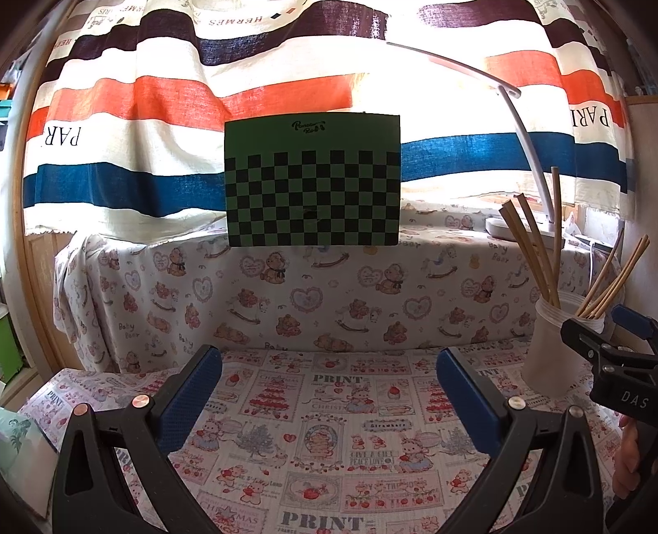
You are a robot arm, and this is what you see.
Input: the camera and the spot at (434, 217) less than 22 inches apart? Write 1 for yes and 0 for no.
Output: 1
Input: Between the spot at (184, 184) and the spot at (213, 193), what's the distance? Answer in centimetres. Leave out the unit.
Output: 4.1
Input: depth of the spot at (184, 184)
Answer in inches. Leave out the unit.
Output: 11.0
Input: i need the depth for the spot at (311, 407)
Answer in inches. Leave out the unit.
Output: 8.6
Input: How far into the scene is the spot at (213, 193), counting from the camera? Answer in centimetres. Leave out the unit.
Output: 30.2
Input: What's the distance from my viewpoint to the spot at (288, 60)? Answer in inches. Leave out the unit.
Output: 9.5
